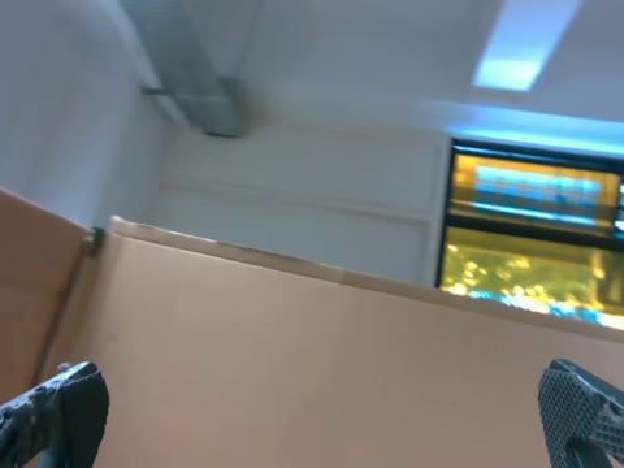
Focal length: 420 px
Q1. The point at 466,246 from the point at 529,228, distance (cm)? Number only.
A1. 37.6

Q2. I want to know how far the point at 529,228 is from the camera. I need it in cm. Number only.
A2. 237.5

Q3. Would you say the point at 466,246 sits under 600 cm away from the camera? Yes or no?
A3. Yes.

